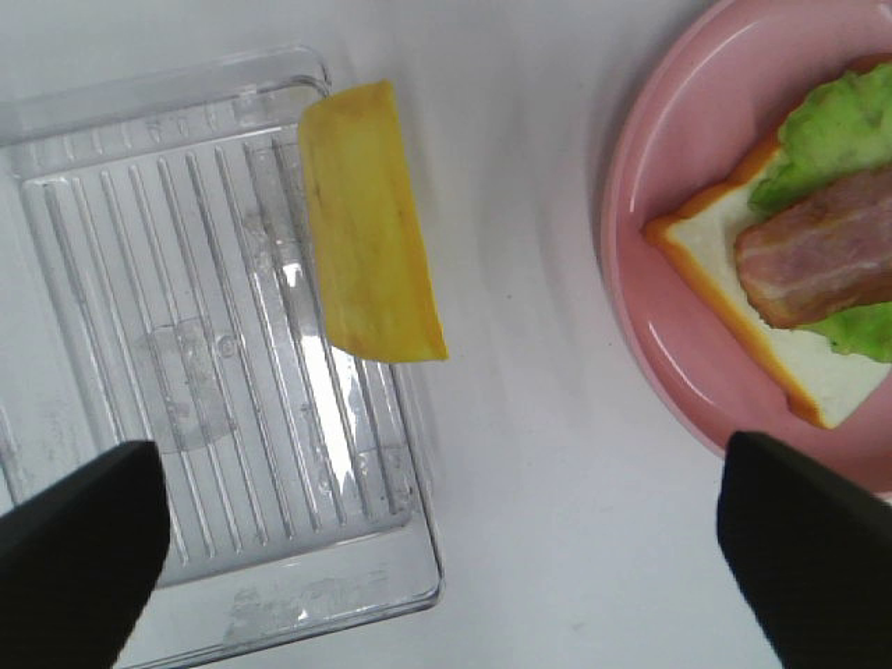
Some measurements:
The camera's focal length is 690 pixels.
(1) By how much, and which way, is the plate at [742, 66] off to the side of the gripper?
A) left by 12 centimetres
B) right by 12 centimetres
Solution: B
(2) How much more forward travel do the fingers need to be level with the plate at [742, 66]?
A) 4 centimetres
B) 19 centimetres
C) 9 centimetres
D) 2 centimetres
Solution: B
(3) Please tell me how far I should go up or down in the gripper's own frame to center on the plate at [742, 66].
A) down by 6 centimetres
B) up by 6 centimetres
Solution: B
